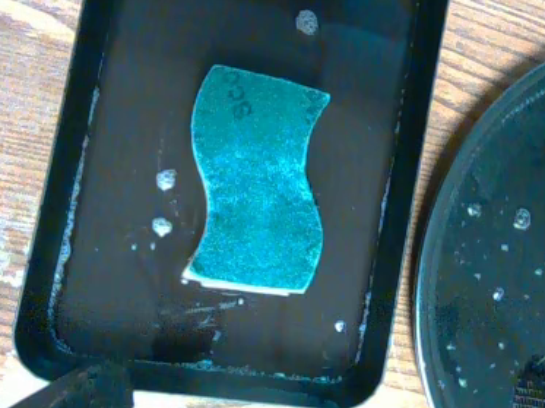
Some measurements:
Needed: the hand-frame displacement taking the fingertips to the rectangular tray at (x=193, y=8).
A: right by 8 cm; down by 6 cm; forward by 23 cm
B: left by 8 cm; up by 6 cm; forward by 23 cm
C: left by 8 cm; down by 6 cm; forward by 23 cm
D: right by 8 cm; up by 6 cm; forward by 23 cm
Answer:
B
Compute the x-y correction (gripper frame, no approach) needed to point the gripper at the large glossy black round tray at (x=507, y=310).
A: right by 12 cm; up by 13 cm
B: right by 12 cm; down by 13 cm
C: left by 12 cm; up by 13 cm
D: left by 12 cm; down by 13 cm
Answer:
B
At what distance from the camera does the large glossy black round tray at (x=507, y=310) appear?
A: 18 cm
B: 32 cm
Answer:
B
